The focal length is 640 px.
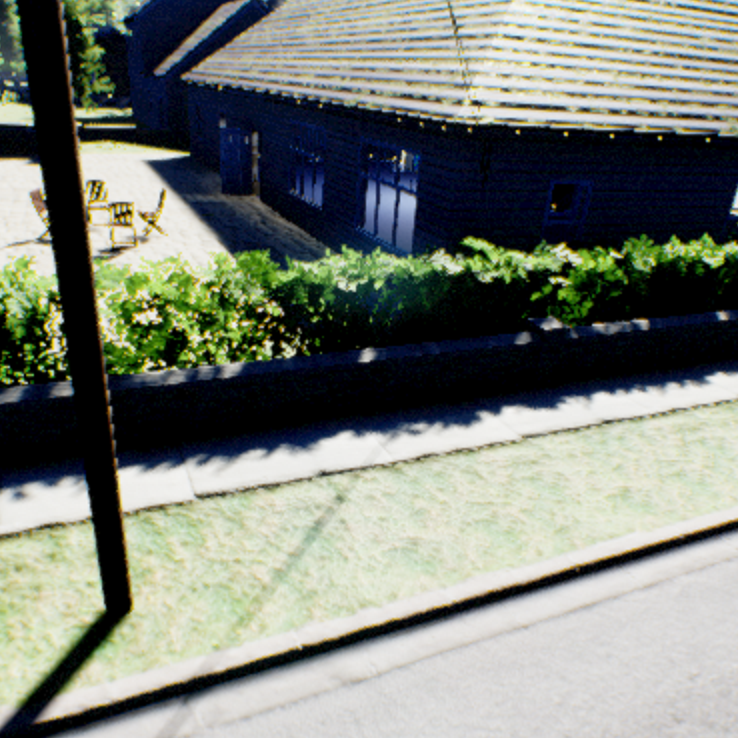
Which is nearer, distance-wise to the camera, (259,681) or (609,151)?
(259,681)

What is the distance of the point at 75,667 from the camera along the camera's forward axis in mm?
4458

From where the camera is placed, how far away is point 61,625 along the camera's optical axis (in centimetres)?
479

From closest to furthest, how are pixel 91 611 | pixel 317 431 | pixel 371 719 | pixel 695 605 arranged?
pixel 371 719 → pixel 91 611 → pixel 695 605 → pixel 317 431

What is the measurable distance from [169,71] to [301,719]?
39055 millimetres

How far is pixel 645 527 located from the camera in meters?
6.45

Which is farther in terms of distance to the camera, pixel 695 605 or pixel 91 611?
pixel 695 605

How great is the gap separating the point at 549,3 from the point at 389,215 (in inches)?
362

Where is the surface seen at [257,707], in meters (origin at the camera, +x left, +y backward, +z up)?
(0.79, -4.40, -2.38)

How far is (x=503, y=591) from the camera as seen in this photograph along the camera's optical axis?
5533 mm

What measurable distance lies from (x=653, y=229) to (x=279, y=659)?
12.1 meters

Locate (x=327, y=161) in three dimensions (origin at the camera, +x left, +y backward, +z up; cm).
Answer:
(107, -1624, 519)

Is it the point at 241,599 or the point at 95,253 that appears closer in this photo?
the point at 241,599

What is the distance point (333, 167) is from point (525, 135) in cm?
627

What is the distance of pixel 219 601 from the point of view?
5.13 m

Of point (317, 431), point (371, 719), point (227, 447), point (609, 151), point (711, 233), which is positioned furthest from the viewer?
point (711, 233)

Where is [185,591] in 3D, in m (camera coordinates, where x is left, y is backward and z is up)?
(1.52, -5.20, -1.84)

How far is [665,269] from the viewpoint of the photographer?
10693 millimetres

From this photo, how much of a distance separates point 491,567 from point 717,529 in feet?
8.72

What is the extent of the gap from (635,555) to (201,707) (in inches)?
165

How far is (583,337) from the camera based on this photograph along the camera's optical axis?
9574 mm

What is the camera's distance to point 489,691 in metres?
4.66

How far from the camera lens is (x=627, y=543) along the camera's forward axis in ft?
20.3
